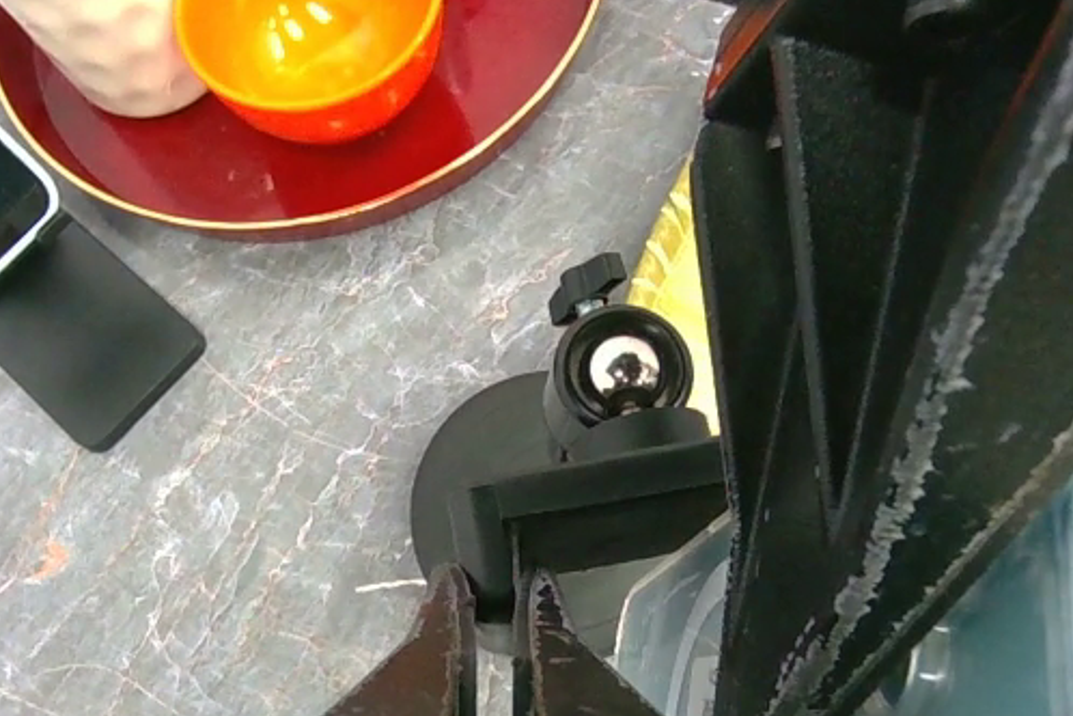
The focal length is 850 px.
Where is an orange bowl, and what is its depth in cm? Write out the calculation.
Pixel: (315, 46)
Endpoints: (184, 51), (438, 51)
Size in pixels = 438 - 184 = 254 px
Actual size ≈ 10.2 cm
Depth = focal length × actual size / size in pixels = 850 × 10.2 / 254 = 34.1 cm
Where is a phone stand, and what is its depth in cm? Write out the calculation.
Pixel: (72, 324)
Endpoints: (22, 390), (130, 270)
Size in pixels = √((130 - 22)² + (390 - 270)²) = 161 px
Actual size ≈ 7.0 cm
Depth = focal length × actual size / size in pixels = 850 × 7.0 / 161 = 37.0 cm
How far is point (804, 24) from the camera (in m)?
0.078
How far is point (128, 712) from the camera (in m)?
0.332
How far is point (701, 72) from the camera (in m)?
0.384
